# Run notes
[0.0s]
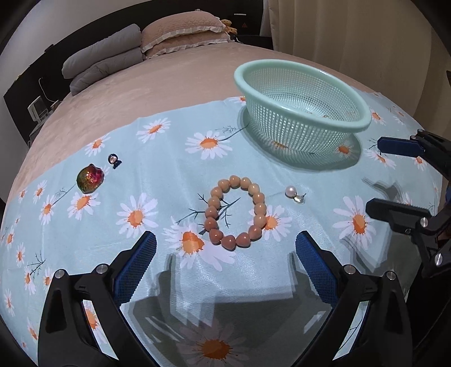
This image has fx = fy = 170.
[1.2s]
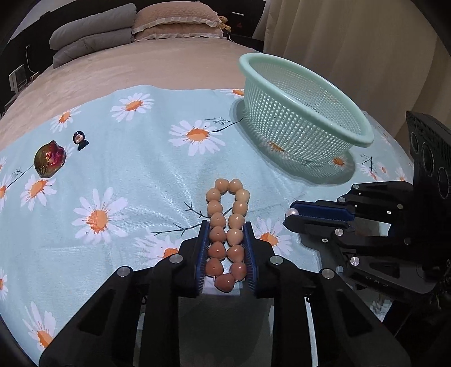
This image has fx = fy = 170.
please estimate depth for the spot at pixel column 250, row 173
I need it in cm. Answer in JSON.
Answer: {"value_cm": 16.5}
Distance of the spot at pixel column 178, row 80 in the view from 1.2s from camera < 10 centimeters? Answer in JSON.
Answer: {"value": false}
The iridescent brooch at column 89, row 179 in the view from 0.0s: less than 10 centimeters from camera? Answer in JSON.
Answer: {"value": false}
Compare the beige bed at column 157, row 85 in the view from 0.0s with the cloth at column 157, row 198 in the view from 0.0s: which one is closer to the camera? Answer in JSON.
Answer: {"value": "cloth"}
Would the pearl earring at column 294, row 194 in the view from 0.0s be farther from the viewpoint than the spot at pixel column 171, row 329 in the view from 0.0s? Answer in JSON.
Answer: {"value": true}
